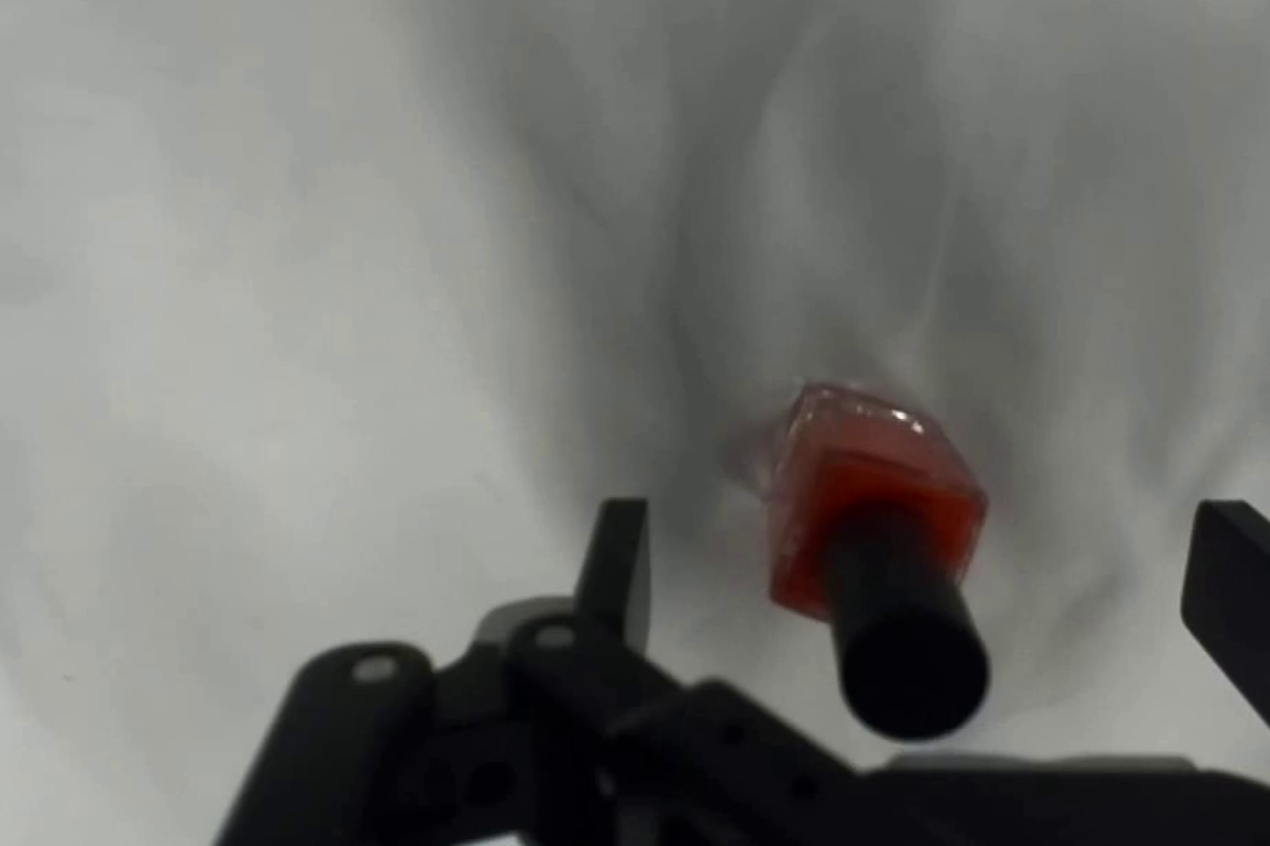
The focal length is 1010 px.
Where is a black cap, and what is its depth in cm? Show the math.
Pixel: (913, 664)
Opposite edges: (836, 649), (958, 595)
Size in the image = √((958 - 836)² + (649 - 595)²) = 133 px
Real size ≈ 1.6 cm
Distance = focal length · real size / size in the image = 1010 · 1.6 / 133 = 12.2 cm
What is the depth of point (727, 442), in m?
0.19
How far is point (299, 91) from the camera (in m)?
0.18
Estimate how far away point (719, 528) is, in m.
0.19
